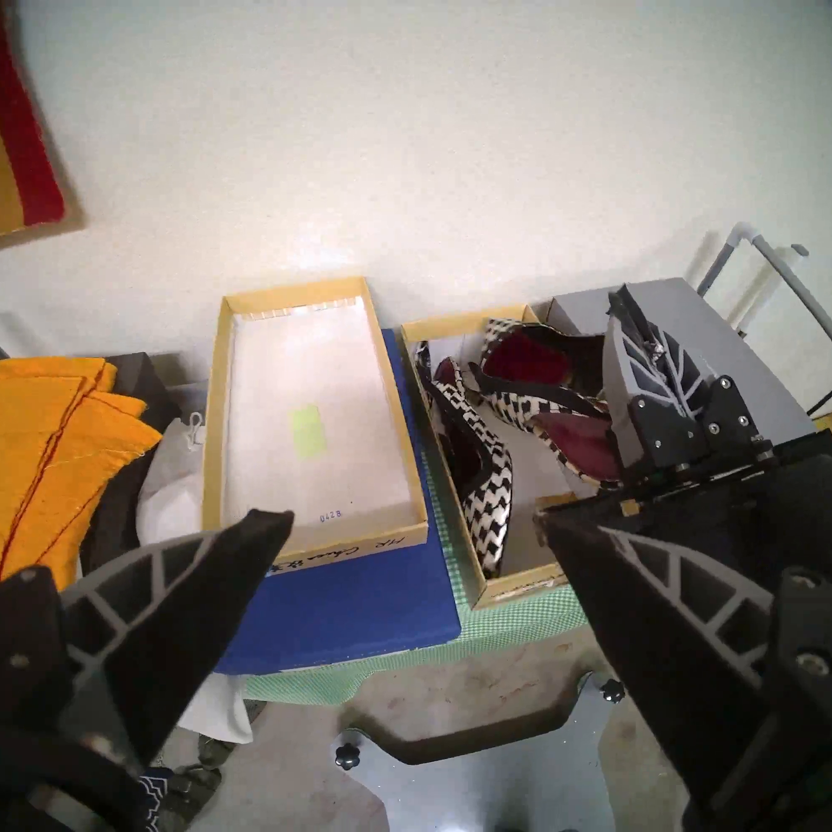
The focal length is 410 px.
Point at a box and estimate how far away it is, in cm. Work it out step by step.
Pixel: (307, 426)
Edges: (206, 444), (400, 404)
Size in the image = sqrt((400 - 206)^2 + (444 - 404)^2) = 198 px
Real size ≈ 16.0 cm
Distance = focal length * real size / size in the image = 410 * 16.0 / 198 = 33.1 cm
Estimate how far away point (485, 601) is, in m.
0.30
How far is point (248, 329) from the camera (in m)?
0.42
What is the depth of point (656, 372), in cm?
17.8
